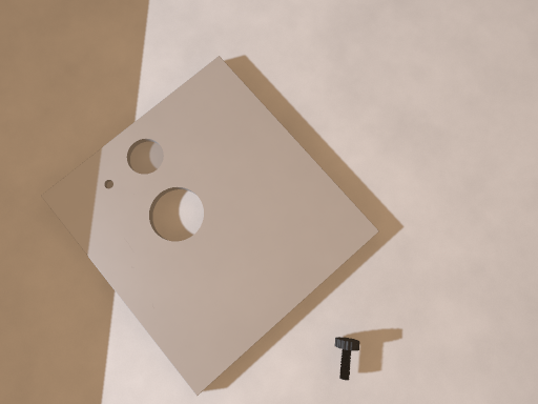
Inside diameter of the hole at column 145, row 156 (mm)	32
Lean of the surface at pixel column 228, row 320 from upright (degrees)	90
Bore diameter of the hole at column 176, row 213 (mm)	46
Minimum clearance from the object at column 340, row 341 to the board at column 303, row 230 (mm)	39
